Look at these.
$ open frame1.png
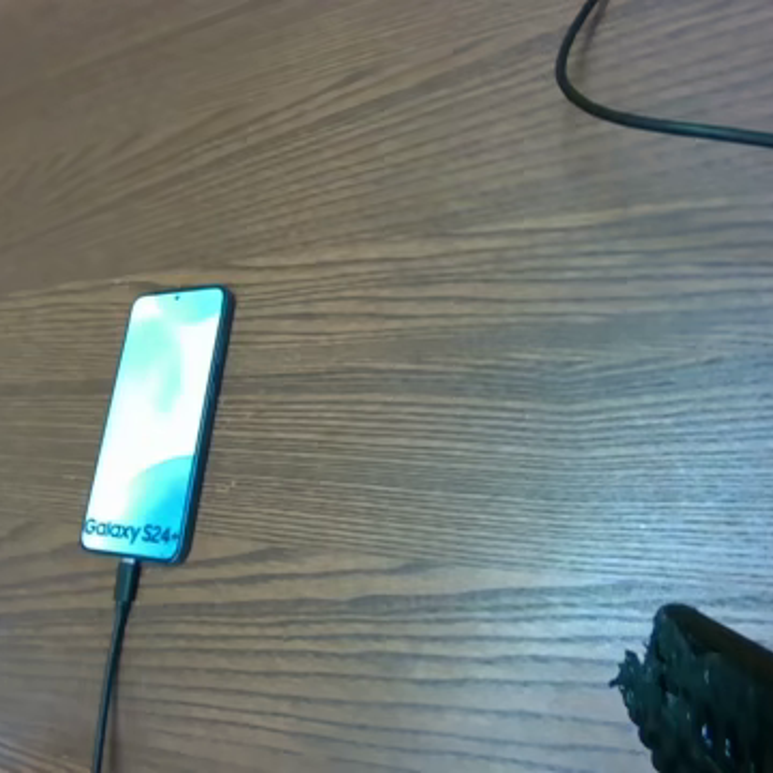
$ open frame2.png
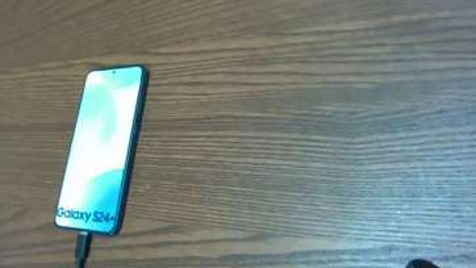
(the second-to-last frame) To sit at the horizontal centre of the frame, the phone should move right.
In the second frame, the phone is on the left.
